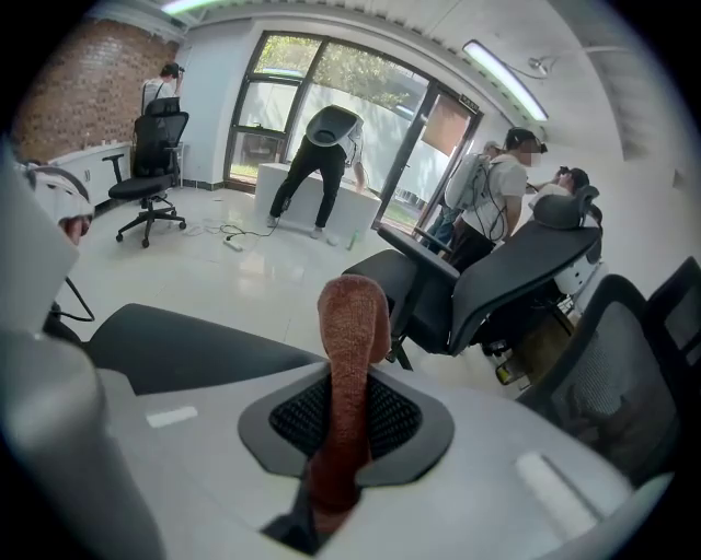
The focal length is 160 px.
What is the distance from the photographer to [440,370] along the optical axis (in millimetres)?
966

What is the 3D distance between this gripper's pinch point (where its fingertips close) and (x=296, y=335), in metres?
0.815

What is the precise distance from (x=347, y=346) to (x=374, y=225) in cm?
280.3

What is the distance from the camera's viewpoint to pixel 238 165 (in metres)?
2.037

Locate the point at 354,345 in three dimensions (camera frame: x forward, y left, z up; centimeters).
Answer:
(9.4, -0.2, -3.8)

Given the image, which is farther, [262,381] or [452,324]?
[452,324]

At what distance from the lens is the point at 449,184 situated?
102.3cm

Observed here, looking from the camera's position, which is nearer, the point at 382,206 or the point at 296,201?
the point at 296,201

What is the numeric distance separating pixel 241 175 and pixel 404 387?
326.7cm

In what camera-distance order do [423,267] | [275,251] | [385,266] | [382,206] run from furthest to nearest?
[382,206] > [275,251] > [385,266] > [423,267]

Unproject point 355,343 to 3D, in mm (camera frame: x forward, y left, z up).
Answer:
(94, -3, -37)

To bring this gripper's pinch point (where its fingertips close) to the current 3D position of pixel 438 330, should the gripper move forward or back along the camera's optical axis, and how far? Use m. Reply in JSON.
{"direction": "forward", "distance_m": 0.417}

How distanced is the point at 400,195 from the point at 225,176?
287.6cm

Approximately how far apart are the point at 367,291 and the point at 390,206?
2.884 metres

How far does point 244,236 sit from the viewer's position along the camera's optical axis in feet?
4.359

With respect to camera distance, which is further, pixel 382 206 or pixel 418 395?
pixel 382 206

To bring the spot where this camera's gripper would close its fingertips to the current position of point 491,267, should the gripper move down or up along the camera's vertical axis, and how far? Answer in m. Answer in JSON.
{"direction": "up", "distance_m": 0.113}

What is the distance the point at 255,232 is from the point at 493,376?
99.42 inches

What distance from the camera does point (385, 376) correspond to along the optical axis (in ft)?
0.273

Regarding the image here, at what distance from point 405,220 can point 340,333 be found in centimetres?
305.6

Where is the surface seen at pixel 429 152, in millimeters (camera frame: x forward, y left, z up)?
(2063, -1240, 2026)

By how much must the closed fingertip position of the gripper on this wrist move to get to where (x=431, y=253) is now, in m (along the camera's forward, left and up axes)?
(0.298, -0.216, 0.127)

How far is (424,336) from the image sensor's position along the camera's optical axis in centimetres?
52.6

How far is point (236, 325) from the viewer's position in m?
0.738

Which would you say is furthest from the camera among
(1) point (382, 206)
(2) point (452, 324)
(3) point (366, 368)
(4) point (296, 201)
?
(1) point (382, 206)

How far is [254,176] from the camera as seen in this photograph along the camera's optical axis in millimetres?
2180

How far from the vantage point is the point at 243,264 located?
1079 mm
